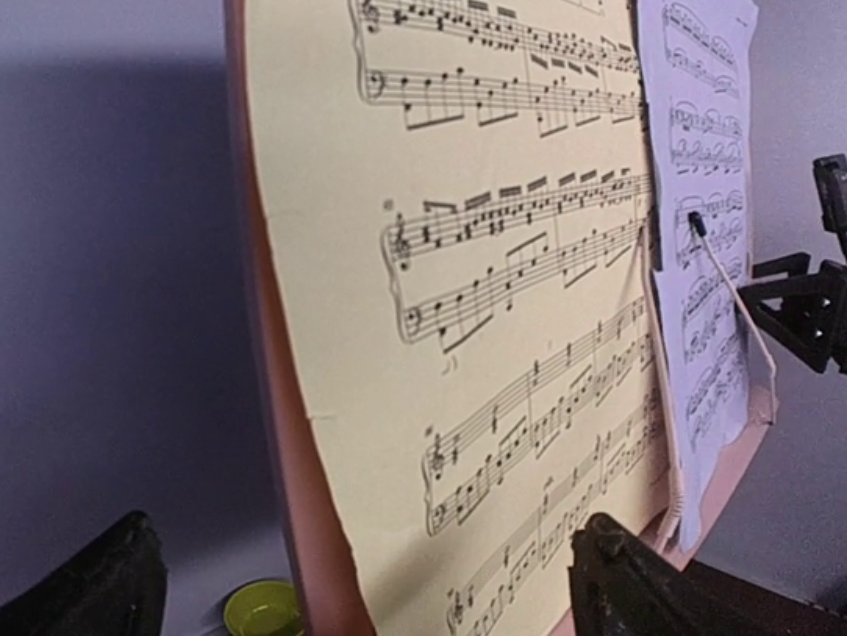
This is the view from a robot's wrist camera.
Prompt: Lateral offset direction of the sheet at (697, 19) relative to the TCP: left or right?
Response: right

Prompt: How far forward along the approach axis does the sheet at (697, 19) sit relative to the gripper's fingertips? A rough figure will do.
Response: 189 mm

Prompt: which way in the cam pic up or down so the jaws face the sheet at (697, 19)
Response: up

